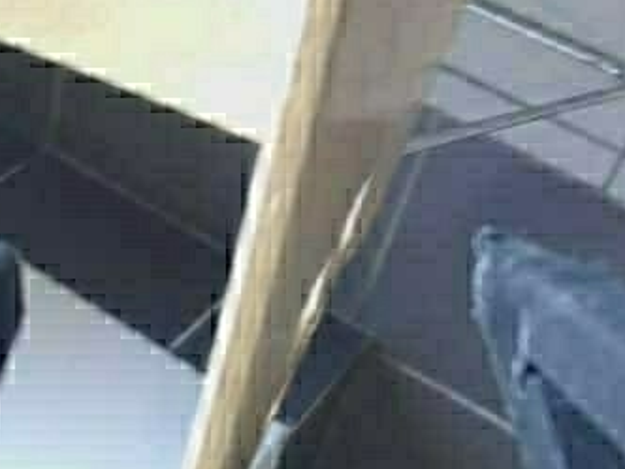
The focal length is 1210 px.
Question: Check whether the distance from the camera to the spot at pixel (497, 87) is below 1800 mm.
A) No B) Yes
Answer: B

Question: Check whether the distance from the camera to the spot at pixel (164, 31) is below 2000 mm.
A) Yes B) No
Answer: A

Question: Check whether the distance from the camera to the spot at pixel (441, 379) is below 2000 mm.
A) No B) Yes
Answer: B

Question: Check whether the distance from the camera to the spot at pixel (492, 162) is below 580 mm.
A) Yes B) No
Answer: B

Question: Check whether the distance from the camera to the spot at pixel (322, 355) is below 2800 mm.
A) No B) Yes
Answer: B

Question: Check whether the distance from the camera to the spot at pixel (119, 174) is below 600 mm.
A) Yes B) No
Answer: B

